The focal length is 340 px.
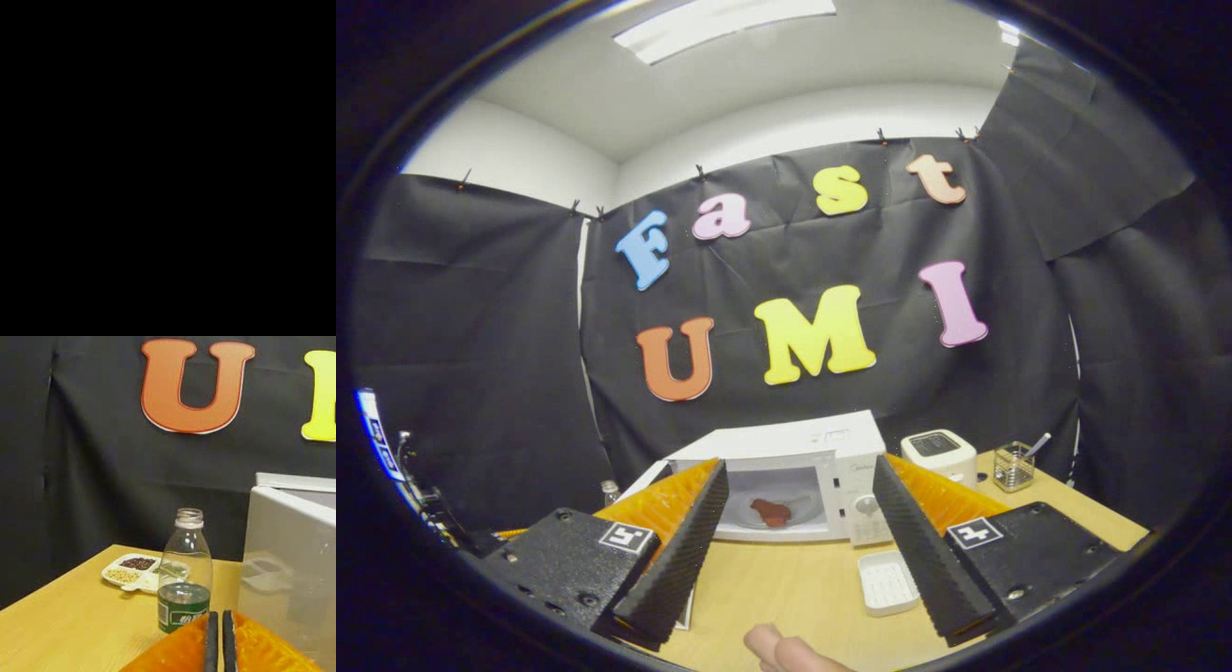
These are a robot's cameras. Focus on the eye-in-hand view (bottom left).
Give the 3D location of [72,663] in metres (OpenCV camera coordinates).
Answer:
(-0.119, 0.211, 0.341)

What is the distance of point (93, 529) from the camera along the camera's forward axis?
0.951 metres

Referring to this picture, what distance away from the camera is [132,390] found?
0.869 metres

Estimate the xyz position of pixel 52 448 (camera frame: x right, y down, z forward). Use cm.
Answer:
(-34.8, -17.6, 94.6)

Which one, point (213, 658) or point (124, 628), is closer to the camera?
point (213, 658)

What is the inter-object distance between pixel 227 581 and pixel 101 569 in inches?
9.67

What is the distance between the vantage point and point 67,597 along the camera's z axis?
0.518 metres

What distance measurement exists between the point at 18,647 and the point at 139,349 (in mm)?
854

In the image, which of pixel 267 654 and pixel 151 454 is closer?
pixel 267 654

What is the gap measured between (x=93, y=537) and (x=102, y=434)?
0.330 metres

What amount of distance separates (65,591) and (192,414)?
0.577 metres

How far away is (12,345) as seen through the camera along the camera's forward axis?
0.778m

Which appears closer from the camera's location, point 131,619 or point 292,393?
point 131,619

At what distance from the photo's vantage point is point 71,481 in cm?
93.9

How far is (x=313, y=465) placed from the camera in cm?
77.9

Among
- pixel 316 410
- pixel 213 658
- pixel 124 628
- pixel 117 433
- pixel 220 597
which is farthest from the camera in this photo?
pixel 117 433

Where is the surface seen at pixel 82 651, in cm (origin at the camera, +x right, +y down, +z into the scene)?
(-11.2, 20.6, 37.1)

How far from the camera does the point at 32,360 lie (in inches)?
33.36

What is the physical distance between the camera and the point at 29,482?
921 mm

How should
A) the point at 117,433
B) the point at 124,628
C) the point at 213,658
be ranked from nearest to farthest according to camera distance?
the point at 213,658 → the point at 124,628 → the point at 117,433

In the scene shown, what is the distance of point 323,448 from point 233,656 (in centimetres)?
78.6

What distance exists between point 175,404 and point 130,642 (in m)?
0.669

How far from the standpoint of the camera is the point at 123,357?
34.00 inches
